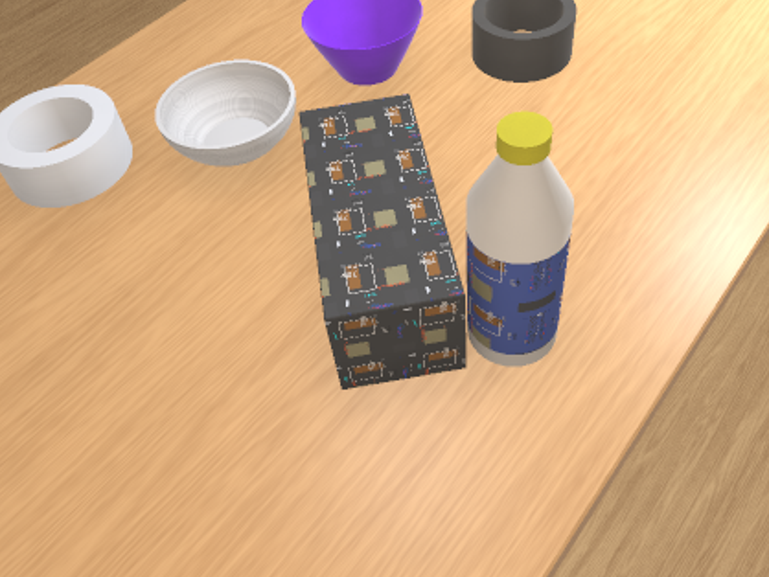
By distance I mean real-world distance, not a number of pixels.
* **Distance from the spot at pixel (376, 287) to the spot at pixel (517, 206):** 10.8 cm
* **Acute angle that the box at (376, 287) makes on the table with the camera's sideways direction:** 82 deg
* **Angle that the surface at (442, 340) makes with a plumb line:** 0 deg
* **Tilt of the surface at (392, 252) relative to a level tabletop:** 0 deg
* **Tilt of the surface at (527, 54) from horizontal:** 90 deg
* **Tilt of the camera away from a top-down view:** 39 deg
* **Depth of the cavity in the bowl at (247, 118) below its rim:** 4.4 cm
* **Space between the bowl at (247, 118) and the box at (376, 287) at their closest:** 3.9 cm
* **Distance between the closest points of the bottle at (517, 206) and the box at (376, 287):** 0.7 cm
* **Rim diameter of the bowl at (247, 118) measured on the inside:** 11.7 cm
